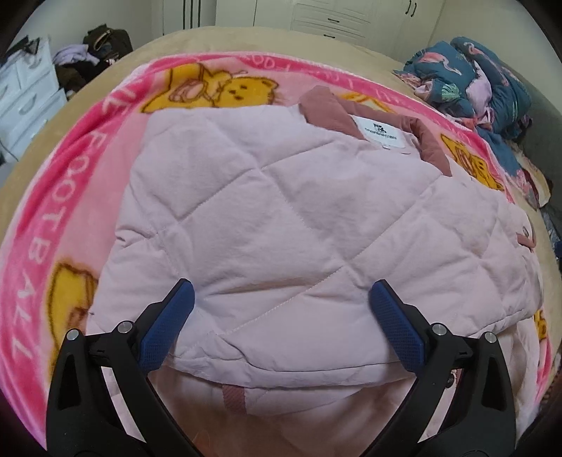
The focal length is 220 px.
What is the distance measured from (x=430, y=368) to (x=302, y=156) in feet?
0.415

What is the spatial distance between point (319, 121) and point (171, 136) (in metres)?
0.155

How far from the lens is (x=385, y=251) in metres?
0.104

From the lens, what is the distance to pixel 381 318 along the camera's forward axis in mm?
88

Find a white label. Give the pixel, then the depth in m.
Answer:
(381, 133), 0.265 m

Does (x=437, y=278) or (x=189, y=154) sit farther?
(x=189, y=154)

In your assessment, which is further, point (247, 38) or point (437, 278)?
point (247, 38)

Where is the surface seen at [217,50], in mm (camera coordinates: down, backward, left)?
(-538, -493, 198)

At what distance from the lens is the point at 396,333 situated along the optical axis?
2.96 inches

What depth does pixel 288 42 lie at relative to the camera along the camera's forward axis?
2.234 ft

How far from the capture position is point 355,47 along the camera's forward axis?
933 mm

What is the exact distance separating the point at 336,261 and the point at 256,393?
7.9 centimetres

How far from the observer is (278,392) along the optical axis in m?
0.082

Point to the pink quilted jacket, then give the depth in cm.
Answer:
(299,218), 11.0 cm

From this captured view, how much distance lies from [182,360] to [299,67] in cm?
53.7

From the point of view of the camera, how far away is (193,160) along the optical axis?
0.392 feet

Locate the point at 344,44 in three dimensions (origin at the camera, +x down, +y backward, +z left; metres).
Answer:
(-1.101, -0.944, -0.392)

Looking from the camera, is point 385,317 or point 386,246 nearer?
point 385,317

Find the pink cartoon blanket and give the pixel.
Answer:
(70, 183)

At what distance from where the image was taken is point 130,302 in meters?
0.092
